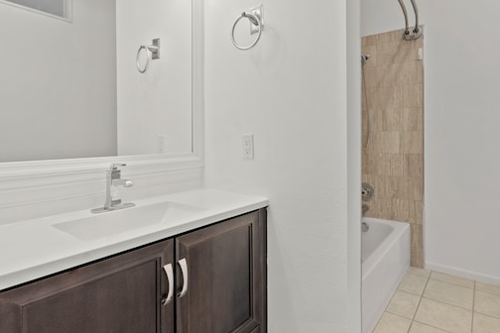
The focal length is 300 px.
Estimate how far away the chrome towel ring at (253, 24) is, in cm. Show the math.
Edges: (247, 11), (247, 50)
Real size ≈ 18.9 cm
Apparent size = 50 - 11 = 39 px
Depth = focal length * real size / apparent size = 300 * 18.9 / 39 = 145.4 cm
